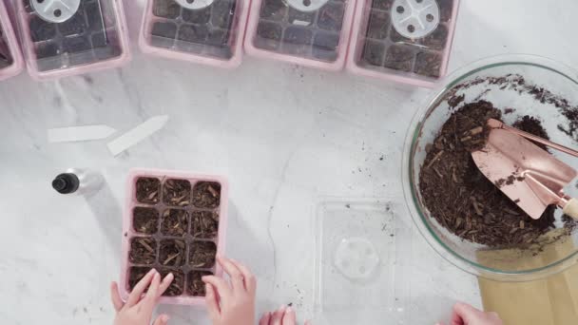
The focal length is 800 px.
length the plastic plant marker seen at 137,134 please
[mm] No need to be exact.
About 98 mm
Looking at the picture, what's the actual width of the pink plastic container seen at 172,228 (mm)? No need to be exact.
About 142 mm
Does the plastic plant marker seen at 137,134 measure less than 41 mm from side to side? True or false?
True
